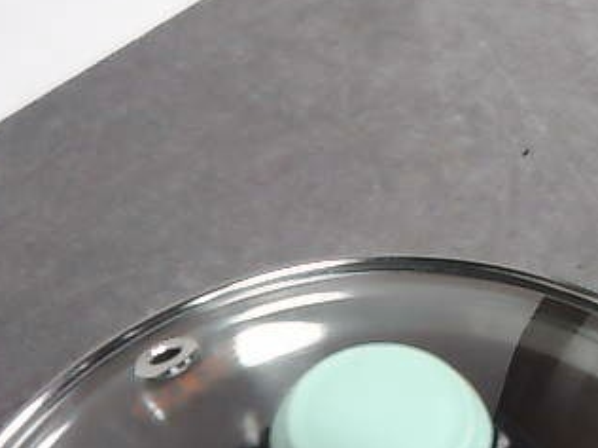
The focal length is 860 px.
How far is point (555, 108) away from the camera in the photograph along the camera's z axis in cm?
48.1

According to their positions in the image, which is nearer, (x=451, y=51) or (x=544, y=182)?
(x=544, y=182)

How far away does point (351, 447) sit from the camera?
0.362 feet

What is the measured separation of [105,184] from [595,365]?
1.148ft

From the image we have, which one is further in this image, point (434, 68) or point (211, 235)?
point (434, 68)

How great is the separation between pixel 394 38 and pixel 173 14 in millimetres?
161

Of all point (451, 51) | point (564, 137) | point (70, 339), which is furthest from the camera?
point (451, 51)

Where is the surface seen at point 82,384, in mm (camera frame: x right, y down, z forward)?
(-43, 32, 177)

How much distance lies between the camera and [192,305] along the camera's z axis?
18.7 cm

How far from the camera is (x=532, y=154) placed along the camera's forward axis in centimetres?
45.4

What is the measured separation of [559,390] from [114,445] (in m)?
0.092

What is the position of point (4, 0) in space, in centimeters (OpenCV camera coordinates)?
(-16.7, -12.8, 51.8)

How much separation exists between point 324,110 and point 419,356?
39.4 cm

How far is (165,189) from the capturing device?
470mm

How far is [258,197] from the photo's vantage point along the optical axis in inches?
17.95

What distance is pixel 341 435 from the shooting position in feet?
0.367

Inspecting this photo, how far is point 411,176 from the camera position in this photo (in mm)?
452

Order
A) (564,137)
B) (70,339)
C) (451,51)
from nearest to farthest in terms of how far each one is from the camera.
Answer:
(70,339)
(564,137)
(451,51)

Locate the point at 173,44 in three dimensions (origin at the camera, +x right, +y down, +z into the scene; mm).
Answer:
(-83, -119, 586)

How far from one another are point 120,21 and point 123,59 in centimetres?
2.6

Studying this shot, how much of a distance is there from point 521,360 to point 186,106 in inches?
14.84

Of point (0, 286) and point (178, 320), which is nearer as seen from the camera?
point (178, 320)

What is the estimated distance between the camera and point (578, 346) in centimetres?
18.1
